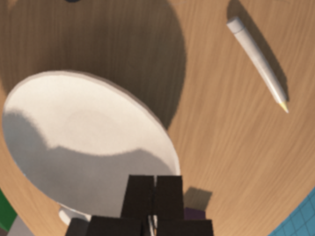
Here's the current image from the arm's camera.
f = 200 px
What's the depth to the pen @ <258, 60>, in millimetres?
139 mm
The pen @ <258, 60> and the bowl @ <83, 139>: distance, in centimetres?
18.6 cm
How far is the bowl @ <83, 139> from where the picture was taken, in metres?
0.209 m
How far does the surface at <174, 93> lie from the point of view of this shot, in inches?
6.8 in
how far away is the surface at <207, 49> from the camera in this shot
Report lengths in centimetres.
15.0 cm
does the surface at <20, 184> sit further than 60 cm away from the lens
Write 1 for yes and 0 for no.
0
